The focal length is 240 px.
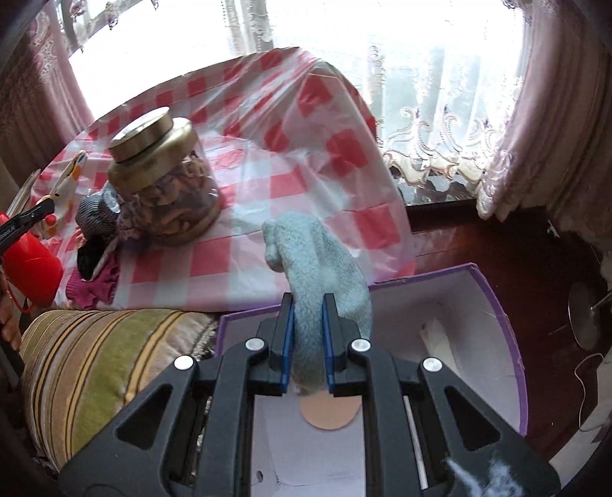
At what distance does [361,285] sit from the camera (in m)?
0.142

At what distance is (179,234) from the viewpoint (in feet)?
0.950

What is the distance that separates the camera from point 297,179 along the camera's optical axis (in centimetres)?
35.0

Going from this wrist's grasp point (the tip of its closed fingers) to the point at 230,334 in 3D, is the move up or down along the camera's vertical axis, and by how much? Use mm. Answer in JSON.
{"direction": "down", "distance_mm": 66}

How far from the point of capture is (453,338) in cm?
28.0

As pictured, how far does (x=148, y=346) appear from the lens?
0.558 ft

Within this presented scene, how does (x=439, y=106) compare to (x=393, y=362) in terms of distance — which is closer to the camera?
(x=393, y=362)

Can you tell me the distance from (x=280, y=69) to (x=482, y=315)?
62.8 cm

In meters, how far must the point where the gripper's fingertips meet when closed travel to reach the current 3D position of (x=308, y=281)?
0.020

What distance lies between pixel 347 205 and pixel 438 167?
3.037 feet

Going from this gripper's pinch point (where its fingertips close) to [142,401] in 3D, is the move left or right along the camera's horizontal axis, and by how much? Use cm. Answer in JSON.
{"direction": "left", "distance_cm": 4.9}

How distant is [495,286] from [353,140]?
968mm

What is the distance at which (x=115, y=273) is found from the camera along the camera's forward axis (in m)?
0.278

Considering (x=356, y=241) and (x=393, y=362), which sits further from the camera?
(x=356, y=241)

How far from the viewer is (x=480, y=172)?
0.888m

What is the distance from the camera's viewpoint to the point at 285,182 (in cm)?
35.2

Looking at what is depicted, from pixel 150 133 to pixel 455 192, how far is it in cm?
124.7

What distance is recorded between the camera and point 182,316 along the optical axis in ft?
0.756

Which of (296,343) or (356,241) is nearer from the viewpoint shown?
(296,343)

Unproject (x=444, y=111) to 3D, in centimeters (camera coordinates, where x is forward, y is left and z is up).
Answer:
(73.2, -54.3, 51.4)

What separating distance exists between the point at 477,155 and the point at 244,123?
1038 mm

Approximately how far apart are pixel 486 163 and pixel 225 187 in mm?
1095

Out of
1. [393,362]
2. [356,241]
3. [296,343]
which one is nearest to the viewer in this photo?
[393,362]

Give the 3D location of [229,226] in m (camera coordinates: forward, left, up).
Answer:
(0.313, 0.110, 0.016)

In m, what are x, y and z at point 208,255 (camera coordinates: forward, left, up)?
(0.287, 0.132, -0.023)

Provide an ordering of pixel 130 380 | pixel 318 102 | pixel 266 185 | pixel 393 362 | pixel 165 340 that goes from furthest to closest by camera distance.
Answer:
pixel 266 185 > pixel 318 102 > pixel 165 340 > pixel 130 380 > pixel 393 362

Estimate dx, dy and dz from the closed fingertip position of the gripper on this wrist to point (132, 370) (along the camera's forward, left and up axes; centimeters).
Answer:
(0.9, 15.7, -8.0)
